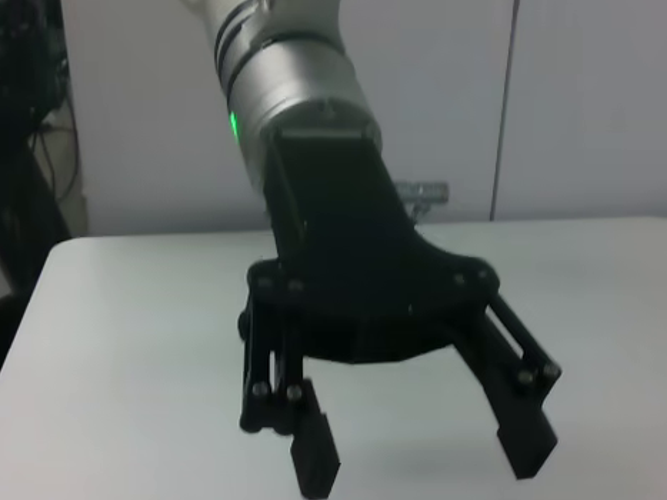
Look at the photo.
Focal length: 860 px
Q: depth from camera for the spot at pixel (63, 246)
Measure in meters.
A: 0.78m
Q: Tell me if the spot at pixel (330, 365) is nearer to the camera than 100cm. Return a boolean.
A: true
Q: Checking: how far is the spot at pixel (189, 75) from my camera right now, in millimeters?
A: 776mm
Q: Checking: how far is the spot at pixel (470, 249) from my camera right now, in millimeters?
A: 783mm
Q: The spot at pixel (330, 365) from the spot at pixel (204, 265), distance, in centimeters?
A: 20cm
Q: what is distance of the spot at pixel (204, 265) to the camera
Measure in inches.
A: 29in
